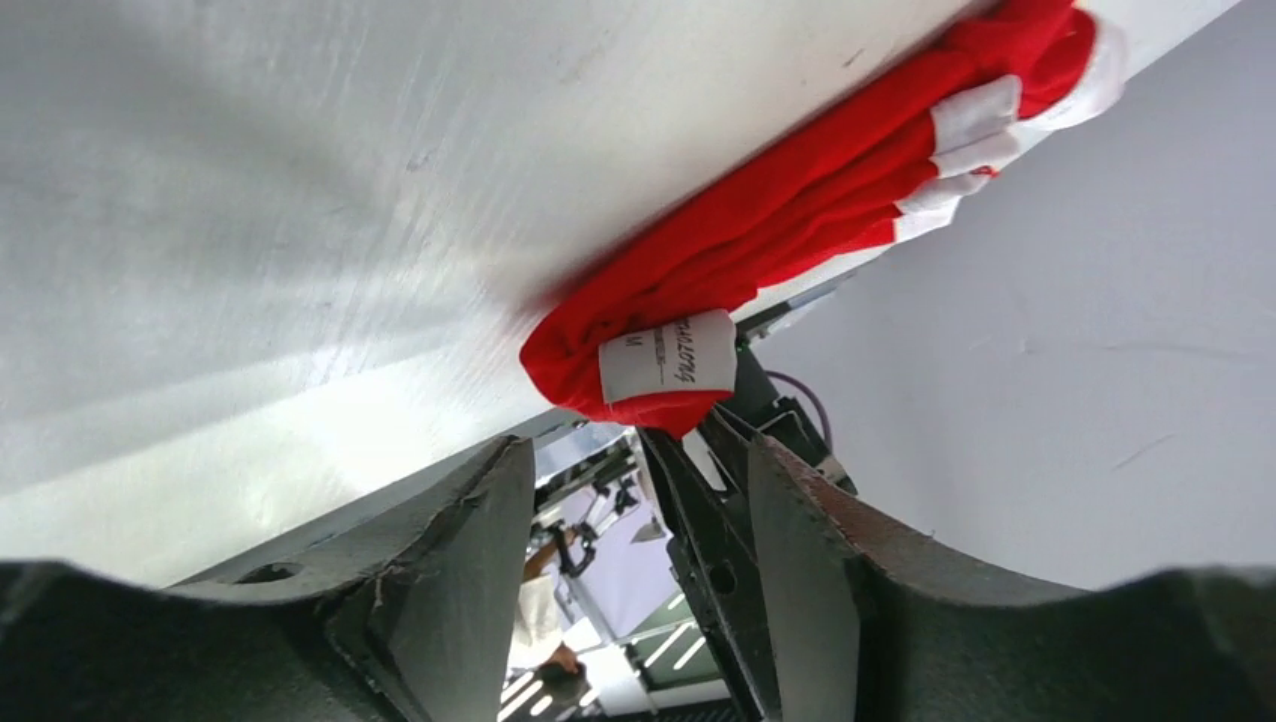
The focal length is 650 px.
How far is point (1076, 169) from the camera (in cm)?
61.2
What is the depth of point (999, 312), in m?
0.696
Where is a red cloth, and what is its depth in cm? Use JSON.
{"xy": [799, 209], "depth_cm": 17.2}
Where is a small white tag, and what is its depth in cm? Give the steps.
Location: (676, 357)
Edge pixels: (599, 363), (734, 349)
Size in the image = √((734 - 599)² + (363 - 349)²) = 136 px
True size ≈ 4.0 cm
Distance = focal length · true size / size in the image = 650 · 4.0 / 136 = 19.1 cm
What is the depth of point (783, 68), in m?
0.128
